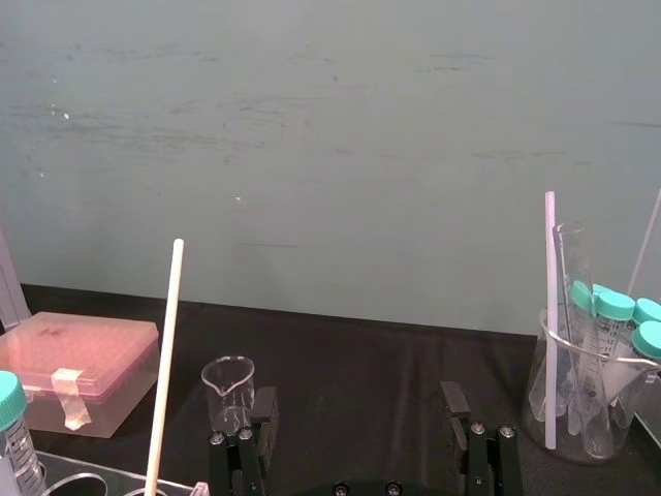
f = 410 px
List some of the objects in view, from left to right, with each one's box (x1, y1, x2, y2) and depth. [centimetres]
1. pink pipette tip box: [0, 312, 159, 437], 28.8 cm
2. small glass beaker: [201, 355, 255, 435], 32.3 cm
3. small glass beaker: [523, 310, 661, 464], 28.9 cm

